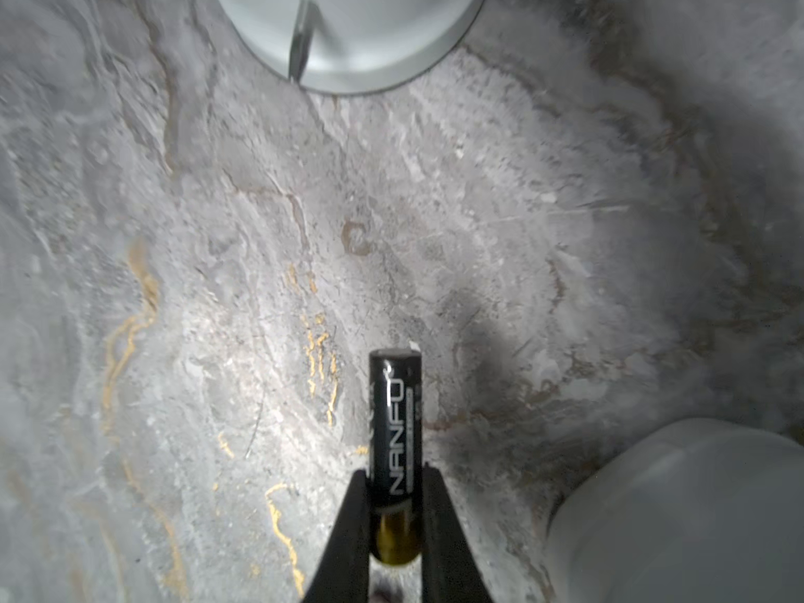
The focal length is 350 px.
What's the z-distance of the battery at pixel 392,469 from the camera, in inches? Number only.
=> 3.2
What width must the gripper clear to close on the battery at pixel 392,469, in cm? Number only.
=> 1.2
